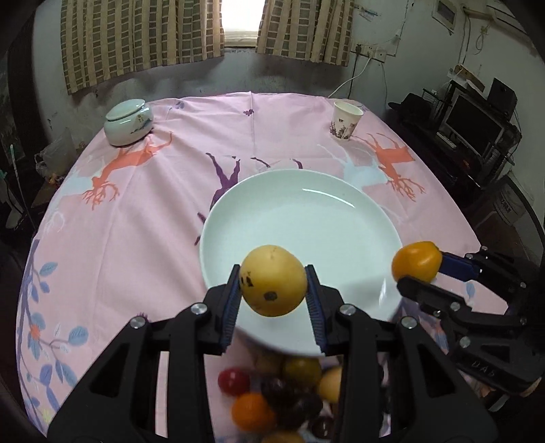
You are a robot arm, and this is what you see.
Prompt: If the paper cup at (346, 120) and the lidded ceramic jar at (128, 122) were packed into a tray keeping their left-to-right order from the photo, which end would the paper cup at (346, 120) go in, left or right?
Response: right

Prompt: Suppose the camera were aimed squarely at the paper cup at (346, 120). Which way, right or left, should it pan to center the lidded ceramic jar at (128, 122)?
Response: left

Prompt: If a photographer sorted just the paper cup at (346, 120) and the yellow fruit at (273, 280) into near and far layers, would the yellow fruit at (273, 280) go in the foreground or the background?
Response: the foreground

